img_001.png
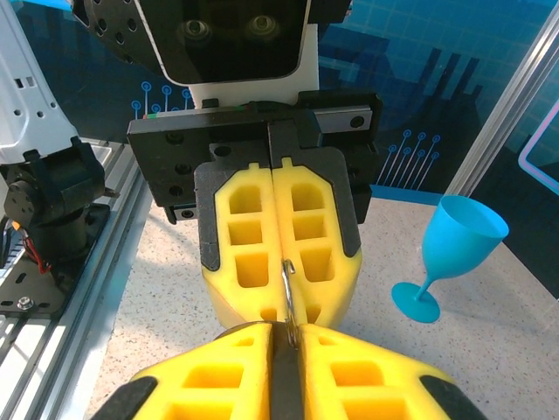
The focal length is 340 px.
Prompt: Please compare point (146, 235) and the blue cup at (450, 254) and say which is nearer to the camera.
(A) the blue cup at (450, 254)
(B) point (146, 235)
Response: A

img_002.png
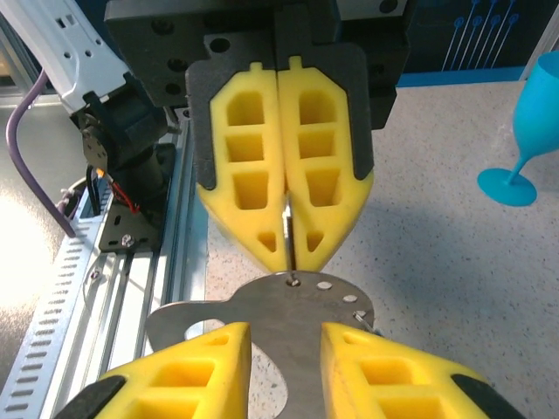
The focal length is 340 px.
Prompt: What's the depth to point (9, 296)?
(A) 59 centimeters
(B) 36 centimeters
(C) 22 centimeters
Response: B

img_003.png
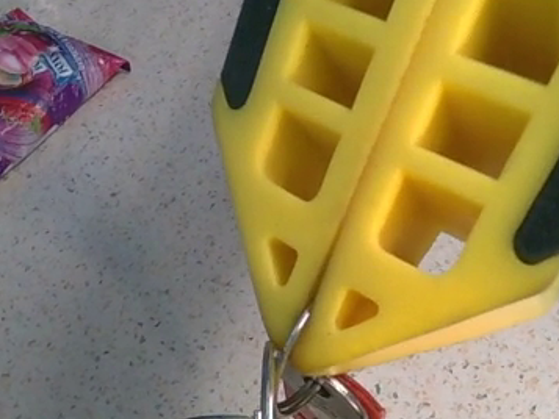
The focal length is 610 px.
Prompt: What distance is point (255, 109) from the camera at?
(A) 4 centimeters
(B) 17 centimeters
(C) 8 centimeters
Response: C

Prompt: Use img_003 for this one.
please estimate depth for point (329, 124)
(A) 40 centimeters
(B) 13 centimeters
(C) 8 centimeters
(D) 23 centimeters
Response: C

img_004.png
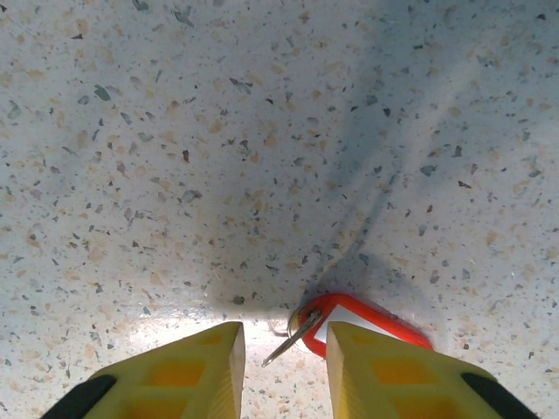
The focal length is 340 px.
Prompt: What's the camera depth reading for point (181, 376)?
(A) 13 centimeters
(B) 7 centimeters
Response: B

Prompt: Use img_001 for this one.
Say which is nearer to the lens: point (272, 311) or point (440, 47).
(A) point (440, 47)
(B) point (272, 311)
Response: B

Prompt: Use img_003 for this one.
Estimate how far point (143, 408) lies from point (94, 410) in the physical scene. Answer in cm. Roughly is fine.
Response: 3 centimeters

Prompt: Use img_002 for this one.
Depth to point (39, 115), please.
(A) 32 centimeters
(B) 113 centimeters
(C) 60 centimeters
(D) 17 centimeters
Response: C

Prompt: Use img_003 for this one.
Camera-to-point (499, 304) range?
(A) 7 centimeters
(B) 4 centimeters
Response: A

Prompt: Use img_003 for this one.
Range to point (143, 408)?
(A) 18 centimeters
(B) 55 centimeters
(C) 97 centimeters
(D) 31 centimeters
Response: D

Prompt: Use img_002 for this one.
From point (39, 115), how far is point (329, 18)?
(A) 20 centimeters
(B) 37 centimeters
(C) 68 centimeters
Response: C

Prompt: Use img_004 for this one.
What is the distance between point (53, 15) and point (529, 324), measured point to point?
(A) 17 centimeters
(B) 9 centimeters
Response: A

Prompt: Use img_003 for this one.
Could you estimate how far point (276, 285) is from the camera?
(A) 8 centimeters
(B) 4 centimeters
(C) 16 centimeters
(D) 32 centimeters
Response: A

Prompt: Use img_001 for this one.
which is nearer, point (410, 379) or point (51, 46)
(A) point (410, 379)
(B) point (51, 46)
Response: A

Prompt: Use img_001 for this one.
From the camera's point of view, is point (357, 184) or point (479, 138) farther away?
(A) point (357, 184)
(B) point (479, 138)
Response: B

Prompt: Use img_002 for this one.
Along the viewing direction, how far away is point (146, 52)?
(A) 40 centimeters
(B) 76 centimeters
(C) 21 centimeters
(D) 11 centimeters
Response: D

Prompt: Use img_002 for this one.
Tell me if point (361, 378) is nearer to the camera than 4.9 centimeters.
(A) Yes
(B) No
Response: B

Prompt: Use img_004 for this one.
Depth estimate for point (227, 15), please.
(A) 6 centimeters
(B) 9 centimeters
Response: B

